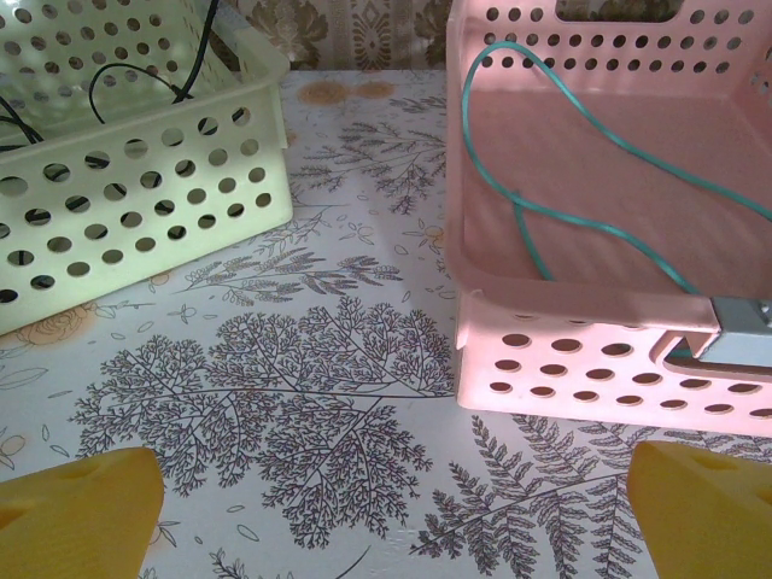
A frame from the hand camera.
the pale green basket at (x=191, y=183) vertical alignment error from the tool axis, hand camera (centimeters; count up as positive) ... 2.6
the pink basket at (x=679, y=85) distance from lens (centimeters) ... 33.2
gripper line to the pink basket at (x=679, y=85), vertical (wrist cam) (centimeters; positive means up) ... 6.3
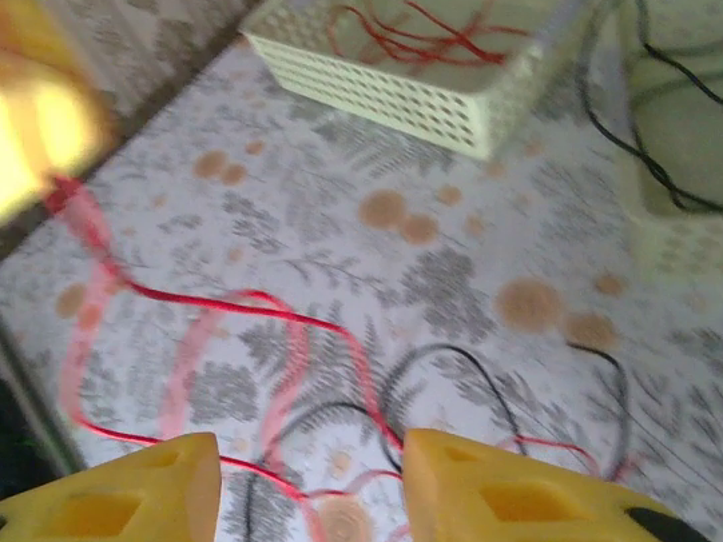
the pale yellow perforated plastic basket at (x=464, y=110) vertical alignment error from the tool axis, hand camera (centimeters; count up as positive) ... 0.6
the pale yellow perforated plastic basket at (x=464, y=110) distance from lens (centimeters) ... 39.3
